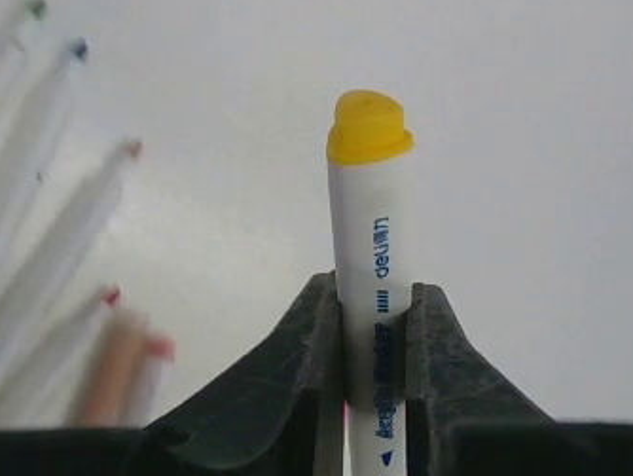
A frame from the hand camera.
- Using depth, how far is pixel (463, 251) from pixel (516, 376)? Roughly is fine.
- 9 cm
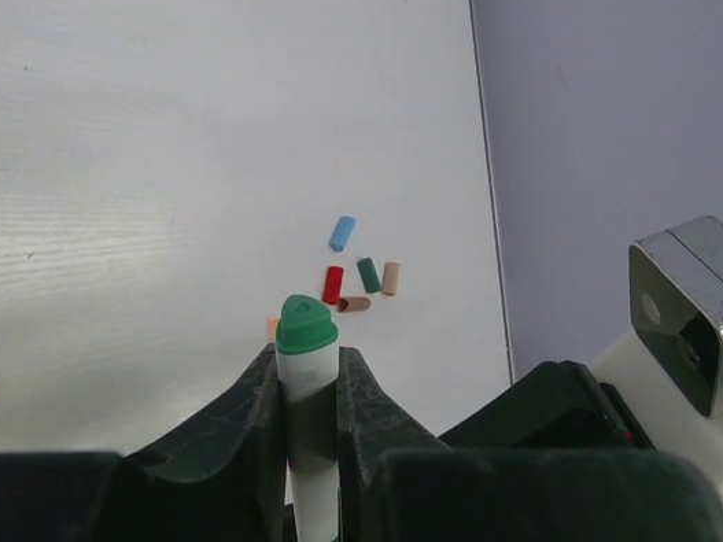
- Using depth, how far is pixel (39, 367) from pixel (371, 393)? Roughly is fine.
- 23 cm
